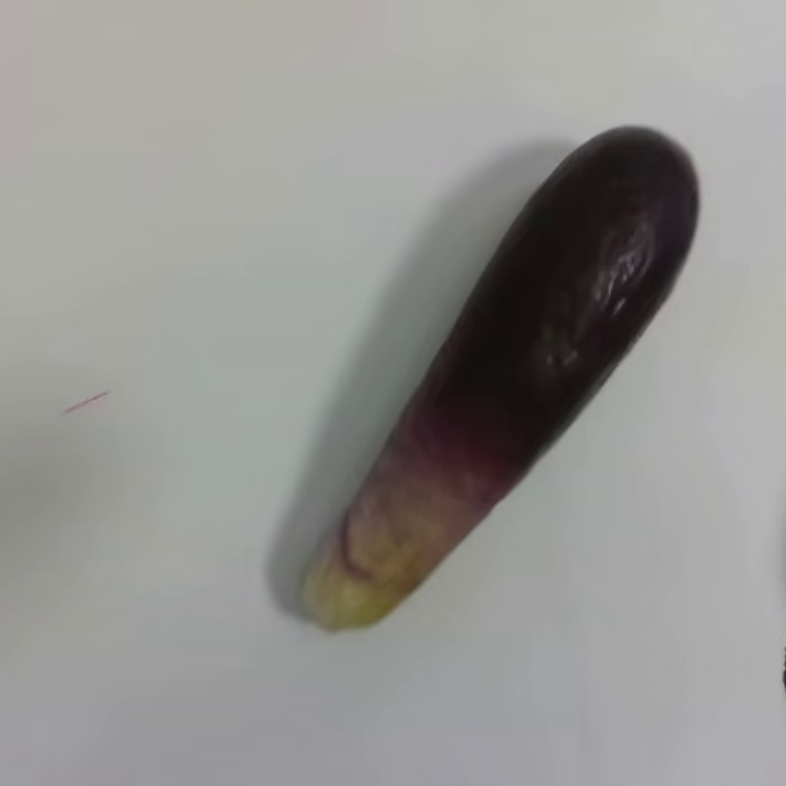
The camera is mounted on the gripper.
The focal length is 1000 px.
* **TCP approach offset of the eggplant located at [518, 369]:** 13 cm
* **the eggplant located at [518, 369] left/right from fingers:** 4 cm right
